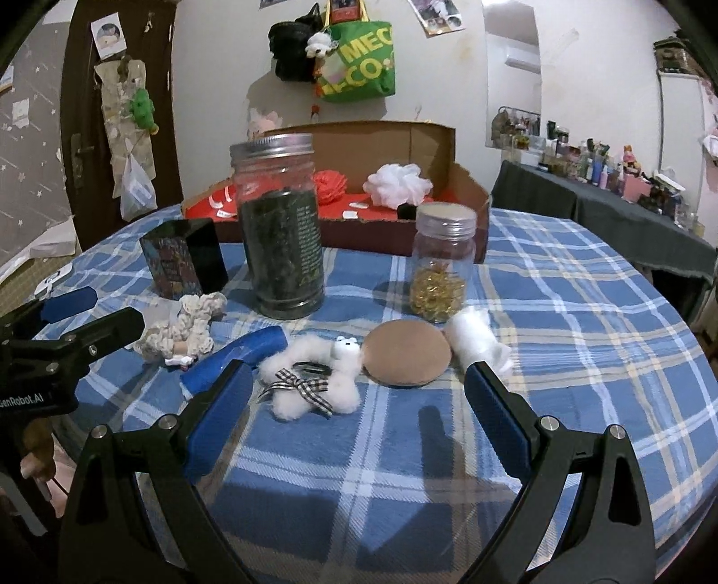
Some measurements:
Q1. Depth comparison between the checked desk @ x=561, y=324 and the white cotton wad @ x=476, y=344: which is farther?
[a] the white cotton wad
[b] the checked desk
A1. [b]

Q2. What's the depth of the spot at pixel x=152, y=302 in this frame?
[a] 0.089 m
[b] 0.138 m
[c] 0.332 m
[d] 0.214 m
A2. [d]

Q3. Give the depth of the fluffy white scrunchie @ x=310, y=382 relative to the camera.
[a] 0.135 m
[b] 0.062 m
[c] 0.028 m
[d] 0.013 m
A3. [a]

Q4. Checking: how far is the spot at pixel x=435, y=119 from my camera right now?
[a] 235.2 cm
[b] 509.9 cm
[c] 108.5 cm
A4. [c]

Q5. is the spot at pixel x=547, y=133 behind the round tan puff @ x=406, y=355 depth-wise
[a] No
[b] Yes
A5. [b]

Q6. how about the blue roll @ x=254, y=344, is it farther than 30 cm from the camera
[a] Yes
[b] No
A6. [b]

